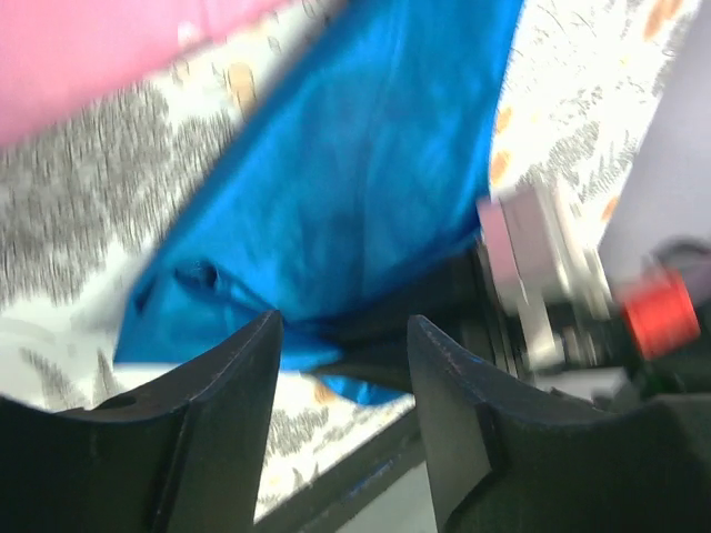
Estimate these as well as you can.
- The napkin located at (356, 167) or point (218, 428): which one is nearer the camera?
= point (218, 428)
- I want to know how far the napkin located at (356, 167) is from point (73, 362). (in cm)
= 16.2
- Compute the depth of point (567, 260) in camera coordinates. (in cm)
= 14.5
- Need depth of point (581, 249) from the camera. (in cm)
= 14.8
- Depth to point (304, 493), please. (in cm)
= 37.7
